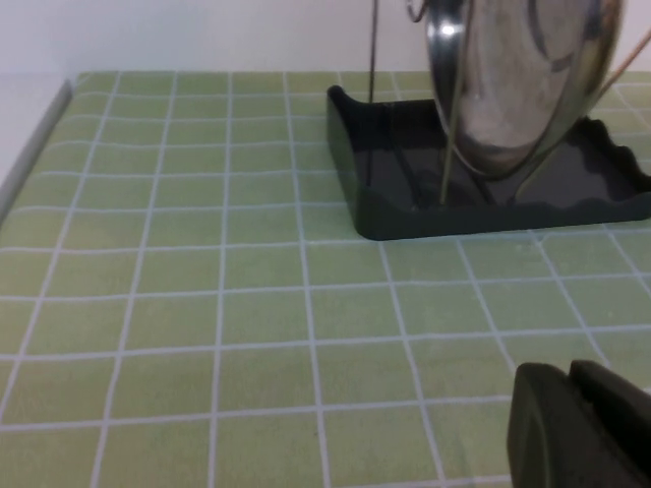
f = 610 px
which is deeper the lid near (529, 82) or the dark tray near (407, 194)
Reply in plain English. The farther one is the dark tray.
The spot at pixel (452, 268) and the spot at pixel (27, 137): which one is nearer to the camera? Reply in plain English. It looks like the spot at pixel (452, 268) is nearer.
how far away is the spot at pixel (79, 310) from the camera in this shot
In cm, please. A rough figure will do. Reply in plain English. It's about 34 centimetres away.
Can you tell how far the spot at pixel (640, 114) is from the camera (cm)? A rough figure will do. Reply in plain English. The spot at pixel (640, 114) sits about 52 centimetres away.
